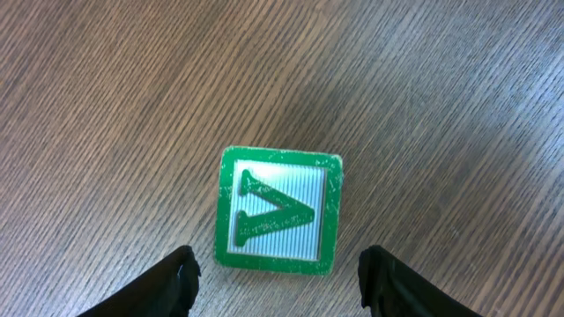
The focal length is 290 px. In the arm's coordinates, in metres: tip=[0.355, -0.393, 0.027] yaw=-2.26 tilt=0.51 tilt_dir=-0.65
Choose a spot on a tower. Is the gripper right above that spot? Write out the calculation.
Tower: pixel (278, 211)
Spot straight below the gripper: (282, 237)
Error right in the picture: about 0.000 m
Error up in the picture: about 0.020 m
Picture right, in the arm's axes = (cos(yaw), sin(yaw)) = (cos(-2.26), sin(-2.26)) = (-0.636, -0.772)
Picture up, in the arm's axes = (-sin(yaw), cos(yaw)) = (0.772, -0.636)
Move = error right * picture right + error up * picture up = 0.000 * (-0.636, -0.772) + 0.020 * (0.772, -0.636) = (0.015, -0.013) m
Goal = tip + move = (0.355, -0.393) + (0.015, -0.013) = (0.370, -0.406) m
Length of the move = sqrt(0.015^2 + (-0.013)^2) = 0.01985 m
Lined up (within 0.02 m)? 0.01985 < 0.02, so yes
